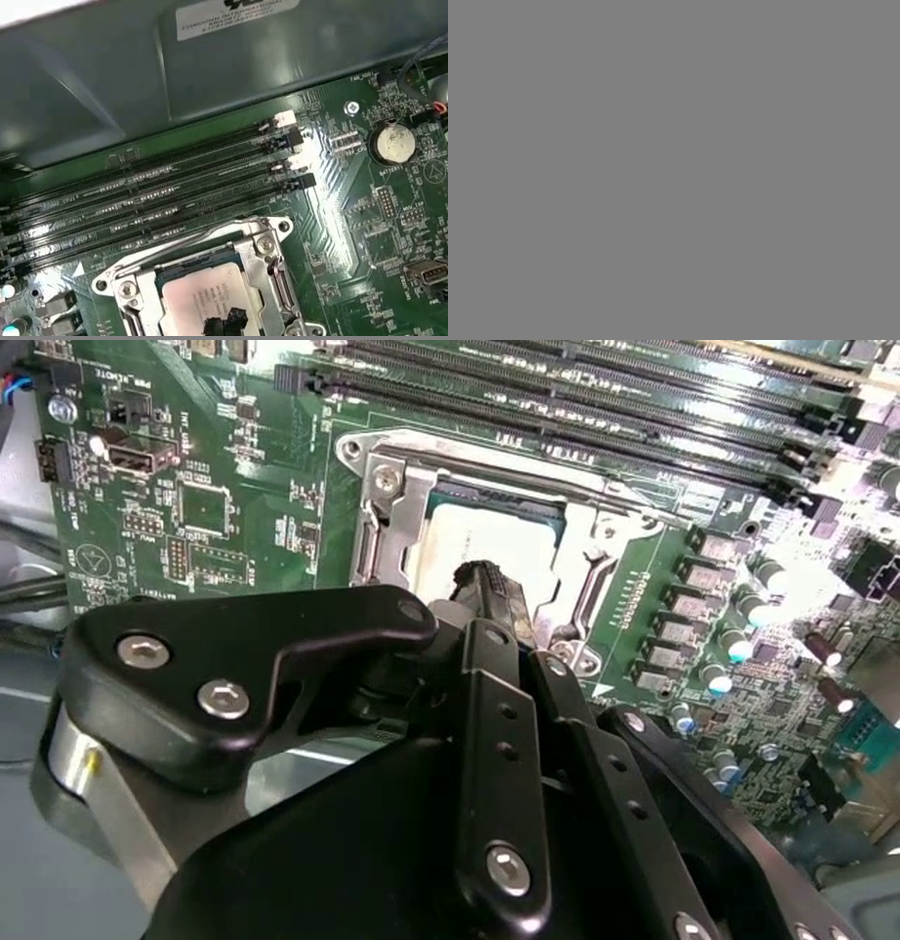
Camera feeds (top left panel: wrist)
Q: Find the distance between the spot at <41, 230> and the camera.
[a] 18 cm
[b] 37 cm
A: a
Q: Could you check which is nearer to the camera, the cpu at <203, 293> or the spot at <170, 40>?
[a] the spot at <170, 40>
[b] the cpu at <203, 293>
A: a
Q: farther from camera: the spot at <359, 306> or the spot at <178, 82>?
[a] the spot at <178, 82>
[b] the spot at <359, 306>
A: b
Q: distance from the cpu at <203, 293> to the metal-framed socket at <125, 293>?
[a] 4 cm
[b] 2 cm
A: a
